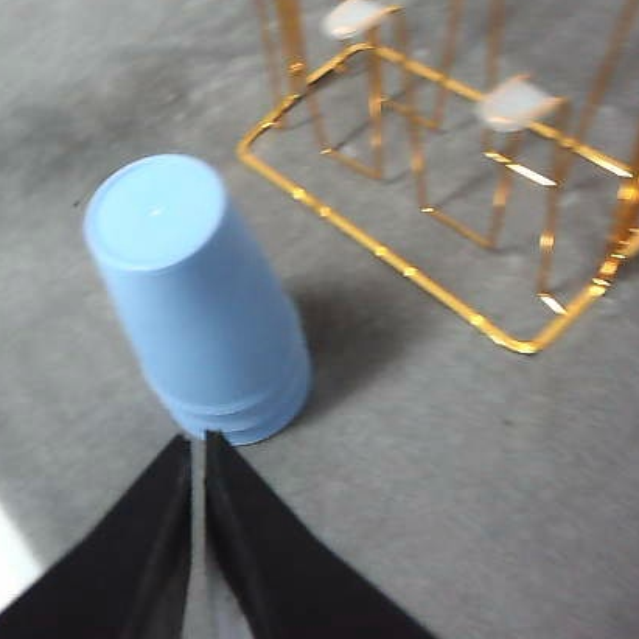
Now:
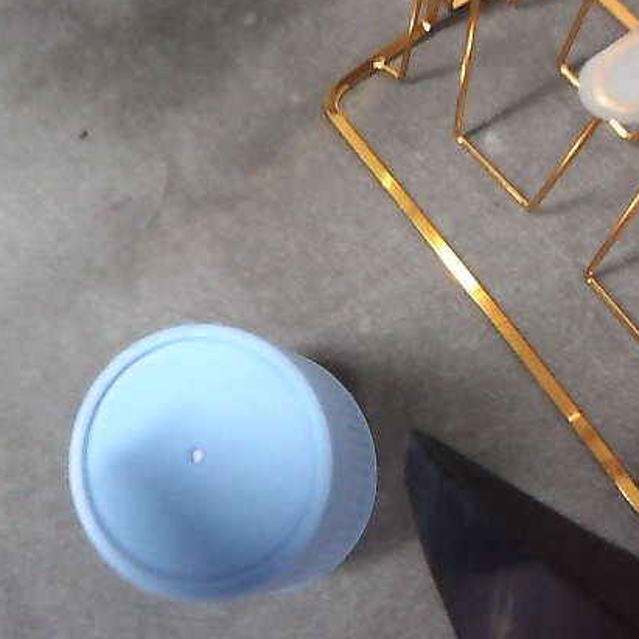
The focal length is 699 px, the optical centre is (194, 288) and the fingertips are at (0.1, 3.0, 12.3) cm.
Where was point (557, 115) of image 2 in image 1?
[386, 128]
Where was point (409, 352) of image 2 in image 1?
[321, 280]
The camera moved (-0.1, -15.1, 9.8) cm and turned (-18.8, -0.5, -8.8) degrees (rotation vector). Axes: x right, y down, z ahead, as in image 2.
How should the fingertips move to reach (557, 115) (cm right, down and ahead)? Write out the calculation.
In image 1: (386, 128)
Lens distortion: small
With the camera's turn undone = (386, 128) rotated by (18.8, 0.5, 8.8) degrees = (464, -104)
Disparity in y = -104 - 115 = -219 px
Pixels from centre = -104 - 288 = -392 px
Depth = (focal length × move down - pixels from centre × move ahead) / disparity = (699 × (-15.1) - (-392) × 9.8) / (-219) = (-10554.9 - (-3841.6)) / (-219) = -6713.3 / (-219) = 30.7 cm
Right of the camera ≈ 15.8 cm
Down from the camera ≈ -7.6 cm
Offset = (right, down, depth) - fingertips = (15.8, -7.6, 30.7) - (0.1, 3.0, 12.3) = (15.7, -10.6, 18.4) cm
Is that point where the fingertips would close? no
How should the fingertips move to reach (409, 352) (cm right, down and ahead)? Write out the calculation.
In image 1: (321, 280)
Lens distortion: small
With the camera's turn undone = (321, 280) rotated by (18.8, 0.5, 8.8) degrees = (353, 64)
Disparity in y = 64 - 352 = -288 px
Pixels from centre = 64 - 288 = -224 px
Depth = (focal length × move down - pixels from centre × move ahead) / disparity = (699 × (-15.1) - (-224) × 9.8) / (-288) = (-10554.9 - (-2195.2)) / (-288) = -8359.7 / (-288) = 29.0 cm
Right of the camera = (x - centre x) × depth / focal length = (409 - 194) × 29.0 / 699 = 8.9 cm
Down from the camera = (y - centre y) × depth / focal length = (352 - 288) × 29.0 / 699 = 2.7 cm
Offset = (right, down, depth) - fingertips = (8.9, 2.7, 29.0) - (0.1, 3.0, 12.3) = (8.8, -0.3, 16.7) cm
Is that point where the fingertips would close? no
